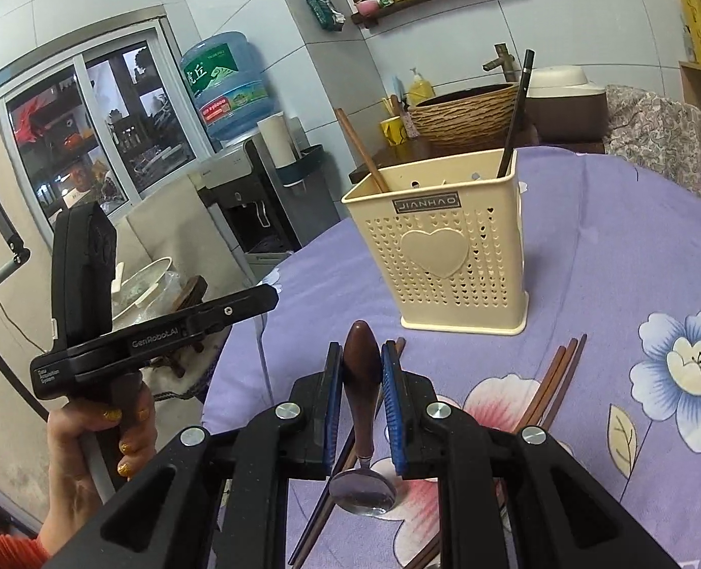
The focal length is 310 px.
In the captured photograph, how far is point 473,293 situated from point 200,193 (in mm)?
1146

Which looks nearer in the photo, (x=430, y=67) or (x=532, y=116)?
(x=532, y=116)

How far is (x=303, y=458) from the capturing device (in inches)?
2.55

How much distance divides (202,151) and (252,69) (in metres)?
0.417

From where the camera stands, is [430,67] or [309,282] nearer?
[309,282]

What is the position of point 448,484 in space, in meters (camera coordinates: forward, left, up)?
(0.052, -0.019, -0.041)

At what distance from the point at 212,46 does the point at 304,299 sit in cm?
92.4

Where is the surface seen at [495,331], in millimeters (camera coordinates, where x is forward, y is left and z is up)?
(273, -138, -46)

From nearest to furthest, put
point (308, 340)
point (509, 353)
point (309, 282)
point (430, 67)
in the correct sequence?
1. point (509, 353)
2. point (308, 340)
3. point (309, 282)
4. point (430, 67)

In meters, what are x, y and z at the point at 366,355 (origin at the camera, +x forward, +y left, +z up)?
(0.105, -0.005, -0.024)

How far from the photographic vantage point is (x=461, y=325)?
294mm

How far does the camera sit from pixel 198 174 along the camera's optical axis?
1.050 m

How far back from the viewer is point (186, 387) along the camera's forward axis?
0.603 meters

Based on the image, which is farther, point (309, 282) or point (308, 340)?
point (309, 282)

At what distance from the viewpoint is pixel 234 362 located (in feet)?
1.317

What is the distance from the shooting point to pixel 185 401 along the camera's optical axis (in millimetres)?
685

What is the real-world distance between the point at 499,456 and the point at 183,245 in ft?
3.958

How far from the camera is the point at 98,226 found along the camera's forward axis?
5.91 inches

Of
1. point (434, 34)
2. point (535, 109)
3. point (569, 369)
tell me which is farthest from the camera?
point (434, 34)

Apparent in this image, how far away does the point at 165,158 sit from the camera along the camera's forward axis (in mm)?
1030

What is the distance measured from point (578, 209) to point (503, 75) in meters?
0.882

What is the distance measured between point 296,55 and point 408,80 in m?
0.493

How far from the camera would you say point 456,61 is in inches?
36.58
